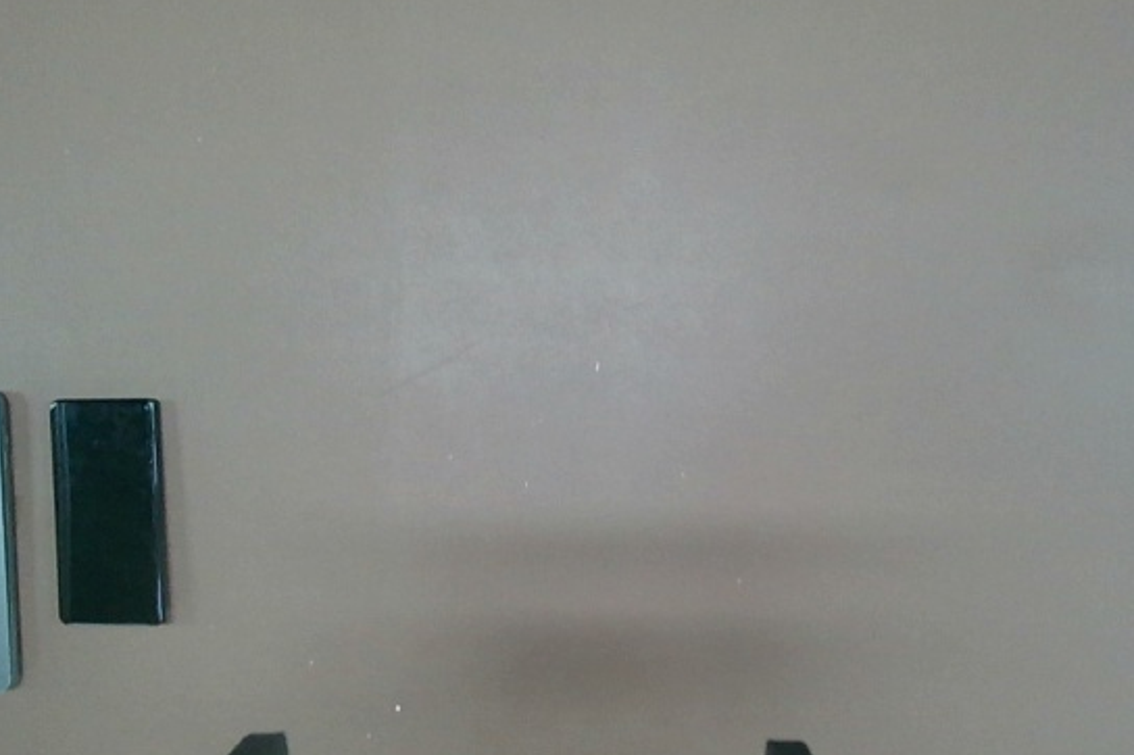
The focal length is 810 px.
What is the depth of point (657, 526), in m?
0.560
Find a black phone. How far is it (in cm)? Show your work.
Location: (105, 439)
Edge pixels: (105, 398), (114, 621)
Apparent size = √((114 − 105)² + (621 − 398)²) = 223 px
Real size ≈ 15.6 cm
Depth = focal length × real size ÷ apparent size = 810 × 15.6 ÷ 223 = 56.7 cm
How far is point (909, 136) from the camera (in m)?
0.538
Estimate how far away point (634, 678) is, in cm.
56.9
